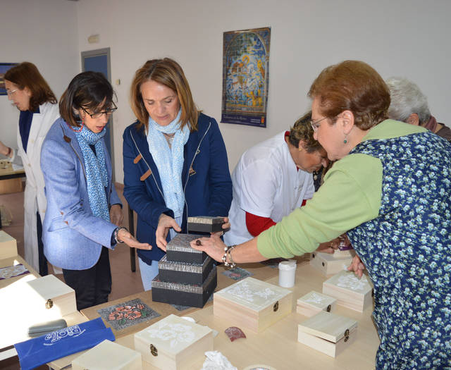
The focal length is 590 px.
Question: Which is more close to camera, the white plastic jar or the white box with engraved design at (174, 343)?
Options: the white box with engraved design | the white plastic jar
Answer: the white box with engraved design

Question: How broad is the white plastic jar?
Options: 0.06 m | 0.02 m | 0.01 m | 0.03 m
Answer: 0.06 m

Question: Distance of the blue patterned scarf at (170, 160) from the lens?
Options: 3.85 m | 2.49 m | 1.04 m | 1.61 m
Answer: 2.49 m

Question: Give the depth of the wooden box at (252, 304) relative to the camera.
Options: 2.04 m | 1.08 m
Answer: 2.04 m

Question: how long the eyeglasses at (103, 112) is?
Options: 0.25 m | 0.13 m
Answer: 0.13 m

